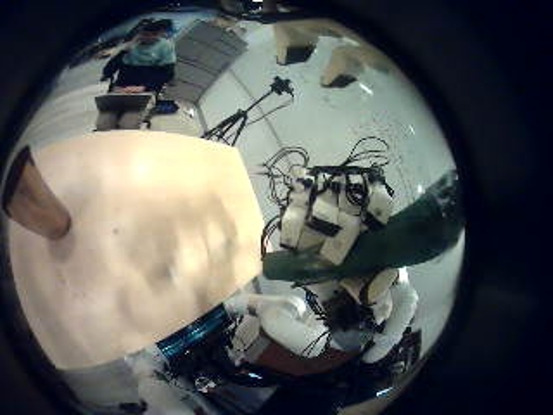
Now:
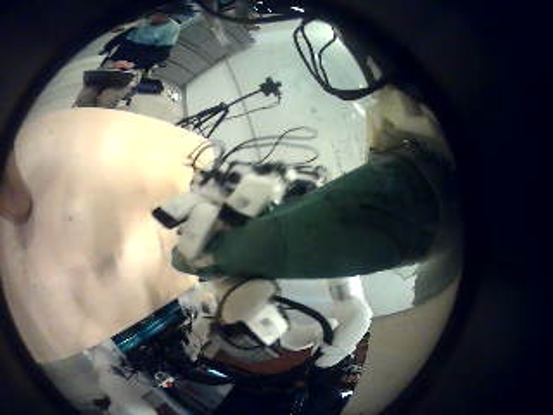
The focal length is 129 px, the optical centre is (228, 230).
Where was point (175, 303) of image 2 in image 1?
[220, 308]
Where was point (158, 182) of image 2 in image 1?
[197, 193]
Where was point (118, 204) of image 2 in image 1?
[163, 216]
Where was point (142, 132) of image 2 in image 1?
[174, 148]
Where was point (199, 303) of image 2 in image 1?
[245, 306]
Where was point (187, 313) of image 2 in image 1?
[232, 317]
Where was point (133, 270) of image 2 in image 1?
[181, 276]
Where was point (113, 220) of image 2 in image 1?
[159, 230]
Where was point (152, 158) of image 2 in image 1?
[188, 171]
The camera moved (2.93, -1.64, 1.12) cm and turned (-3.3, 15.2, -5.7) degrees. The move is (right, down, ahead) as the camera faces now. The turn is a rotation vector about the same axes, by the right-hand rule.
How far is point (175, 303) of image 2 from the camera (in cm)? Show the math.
Same point in image 1: (220, 308)
Lens distortion: too large to triangulate
Depth ~ 49.9 cm
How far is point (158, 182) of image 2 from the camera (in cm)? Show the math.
Same point in image 1: (197, 193)
Lens distortion: too large to triangulate
Depth ~ 44.7 cm
